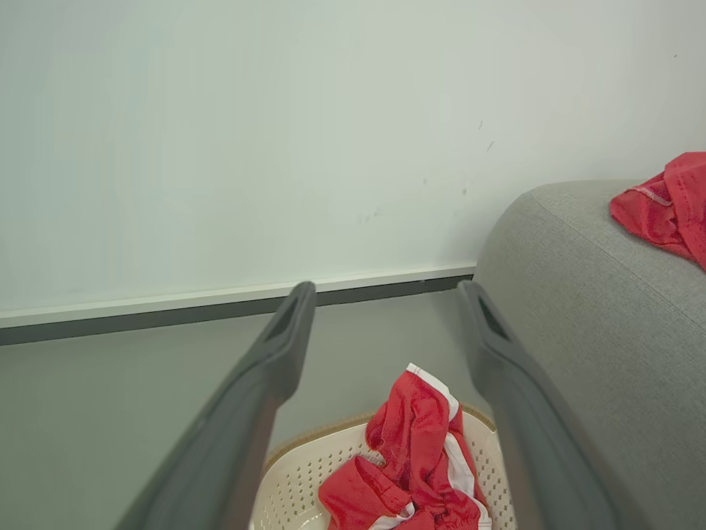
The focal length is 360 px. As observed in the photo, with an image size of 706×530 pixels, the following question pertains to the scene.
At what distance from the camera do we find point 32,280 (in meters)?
0.58

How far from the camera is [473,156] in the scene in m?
0.66

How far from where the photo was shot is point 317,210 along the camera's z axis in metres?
0.64

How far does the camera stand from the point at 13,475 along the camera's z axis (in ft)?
1.52

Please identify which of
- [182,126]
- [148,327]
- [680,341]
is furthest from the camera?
[148,327]

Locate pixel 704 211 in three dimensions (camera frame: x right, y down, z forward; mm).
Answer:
(417, -65, 373)

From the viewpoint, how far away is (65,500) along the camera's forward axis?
445 millimetres

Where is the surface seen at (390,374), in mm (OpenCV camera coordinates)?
(70, 200, 636)

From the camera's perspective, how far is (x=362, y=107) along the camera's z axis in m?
0.56

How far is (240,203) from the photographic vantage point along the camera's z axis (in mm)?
599

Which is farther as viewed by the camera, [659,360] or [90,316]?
[90,316]

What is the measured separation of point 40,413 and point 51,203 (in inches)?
12.23

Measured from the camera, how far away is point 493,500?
16.13 inches

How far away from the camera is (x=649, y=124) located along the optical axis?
0.71m

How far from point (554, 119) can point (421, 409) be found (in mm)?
599

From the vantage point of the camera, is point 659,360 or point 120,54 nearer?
point 659,360

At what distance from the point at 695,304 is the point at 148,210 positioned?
73.0 cm

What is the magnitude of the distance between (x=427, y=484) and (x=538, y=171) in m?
0.63

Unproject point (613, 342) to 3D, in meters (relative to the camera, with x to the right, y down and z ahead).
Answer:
(0.312, 0.092, 0.387)

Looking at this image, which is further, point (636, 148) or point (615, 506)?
point (636, 148)

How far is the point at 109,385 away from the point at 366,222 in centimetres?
50.9

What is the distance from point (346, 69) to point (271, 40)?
0.351 feet

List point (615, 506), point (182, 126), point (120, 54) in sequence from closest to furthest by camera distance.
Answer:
point (615, 506) → point (120, 54) → point (182, 126)
